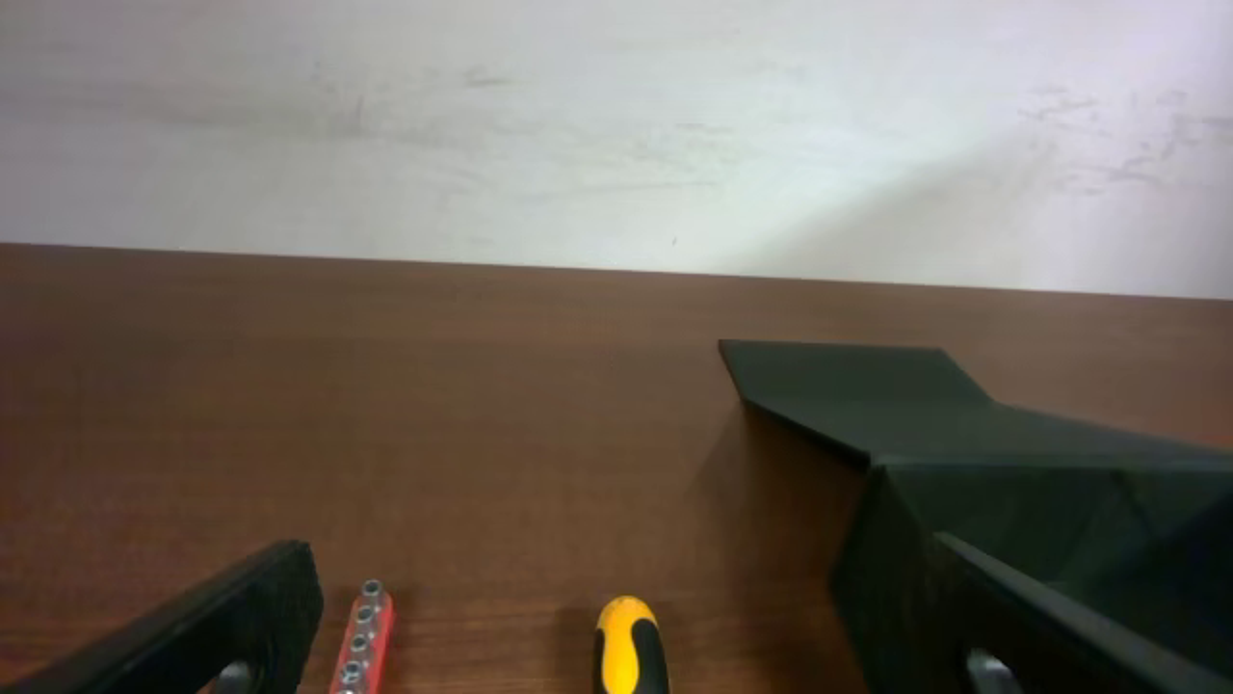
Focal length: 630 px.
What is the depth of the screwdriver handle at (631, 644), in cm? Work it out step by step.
Real span: about 2.6 cm
Edge pixels: (596, 644), (661, 644)
Apparent span = 661 - 596 = 65 px
Distance = focal length * real span / apparent span = 630 * 2.6 / 65 = 25.2 cm
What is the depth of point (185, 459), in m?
0.35
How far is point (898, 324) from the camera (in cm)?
59.2
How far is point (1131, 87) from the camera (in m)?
0.60
